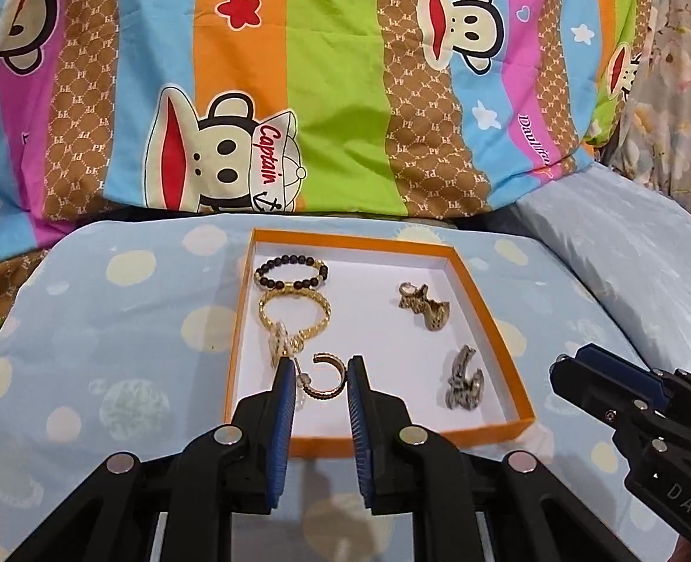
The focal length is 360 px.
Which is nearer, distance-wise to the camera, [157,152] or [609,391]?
[609,391]

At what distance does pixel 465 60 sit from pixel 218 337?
1.951ft

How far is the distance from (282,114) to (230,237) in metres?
0.194

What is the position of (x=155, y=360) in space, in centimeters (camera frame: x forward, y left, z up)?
(23.1, 13.7, -5.9)

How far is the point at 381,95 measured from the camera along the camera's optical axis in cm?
46.9

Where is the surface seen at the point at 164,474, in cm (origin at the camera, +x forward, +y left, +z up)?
(6.3, 3.9, -4.3)

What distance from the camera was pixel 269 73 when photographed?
0.412m

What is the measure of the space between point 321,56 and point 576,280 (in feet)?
1.542

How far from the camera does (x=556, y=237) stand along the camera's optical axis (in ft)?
1.485

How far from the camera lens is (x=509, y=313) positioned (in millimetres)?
344

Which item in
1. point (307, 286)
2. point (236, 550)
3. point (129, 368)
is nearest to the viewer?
point (236, 550)

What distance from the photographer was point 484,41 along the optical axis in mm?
517

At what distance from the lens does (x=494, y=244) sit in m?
0.448

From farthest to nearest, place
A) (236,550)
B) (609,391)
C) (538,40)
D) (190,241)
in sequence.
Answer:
(538,40) → (190,241) → (236,550) → (609,391)

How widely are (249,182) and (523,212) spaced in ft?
1.336

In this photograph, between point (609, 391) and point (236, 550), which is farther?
point (236, 550)

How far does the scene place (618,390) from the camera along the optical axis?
0.113m

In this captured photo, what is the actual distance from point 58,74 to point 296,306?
48.1 cm

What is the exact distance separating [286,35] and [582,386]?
511 mm

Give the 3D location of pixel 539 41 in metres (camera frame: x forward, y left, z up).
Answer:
(0.568, -0.435, 0.513)

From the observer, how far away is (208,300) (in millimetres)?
286

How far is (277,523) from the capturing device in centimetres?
16.7

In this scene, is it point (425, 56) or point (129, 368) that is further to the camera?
point (425, 56)
